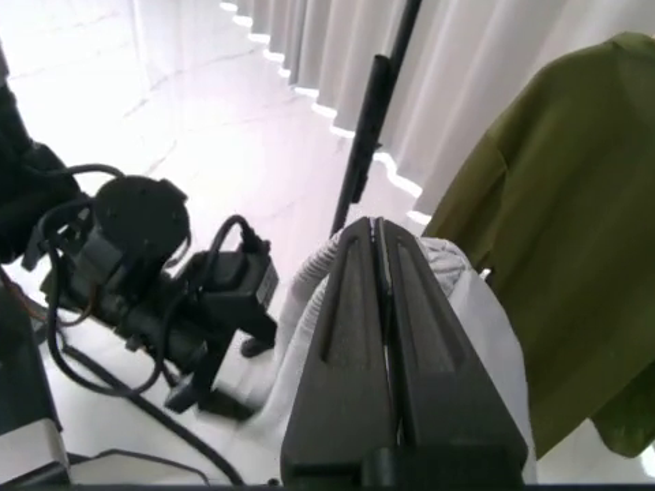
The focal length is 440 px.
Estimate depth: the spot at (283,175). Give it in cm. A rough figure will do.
About 159 centimetres

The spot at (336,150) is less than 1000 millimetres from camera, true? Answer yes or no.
No

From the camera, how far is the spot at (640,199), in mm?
About 368 millimetres

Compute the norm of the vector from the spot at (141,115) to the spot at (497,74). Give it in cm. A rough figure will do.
About 125 centimetres

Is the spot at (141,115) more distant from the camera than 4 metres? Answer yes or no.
No

